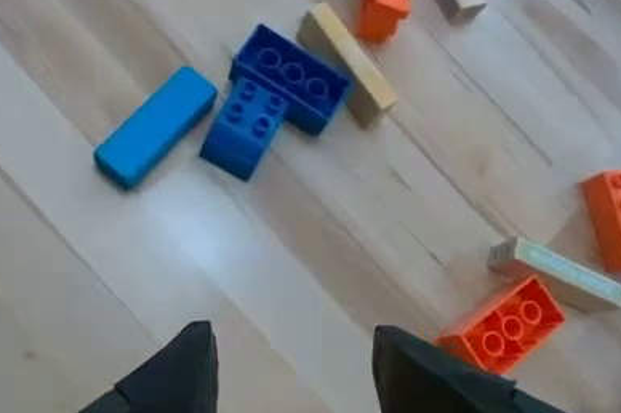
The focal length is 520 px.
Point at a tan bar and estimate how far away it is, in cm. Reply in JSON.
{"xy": [349, 61], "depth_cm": 30.5}
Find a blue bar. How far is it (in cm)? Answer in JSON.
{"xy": [156, 125], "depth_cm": 27.8}
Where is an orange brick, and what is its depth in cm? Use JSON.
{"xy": [503, 325], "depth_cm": 28.5}
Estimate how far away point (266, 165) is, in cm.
30.3
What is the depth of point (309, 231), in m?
0.299
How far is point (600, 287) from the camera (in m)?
0.303
